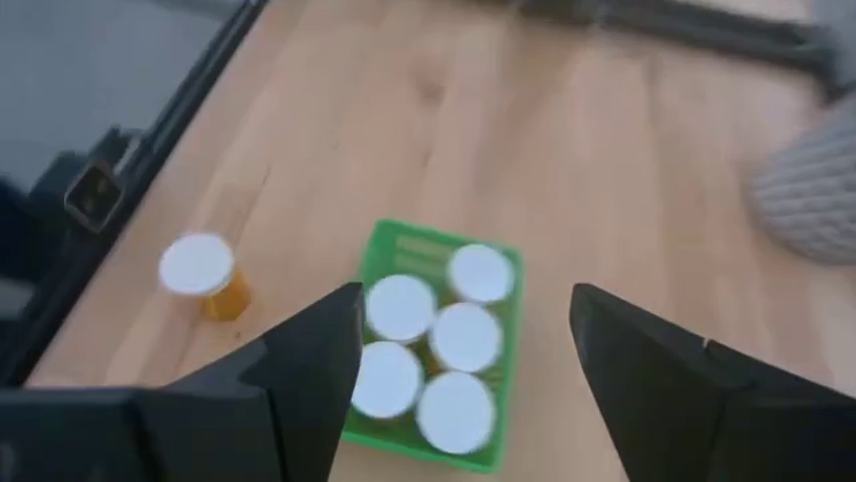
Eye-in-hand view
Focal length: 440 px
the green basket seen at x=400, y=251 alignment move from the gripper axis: 3 cm to the left, 6 cm down.
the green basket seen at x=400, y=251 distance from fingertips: 22 cm.
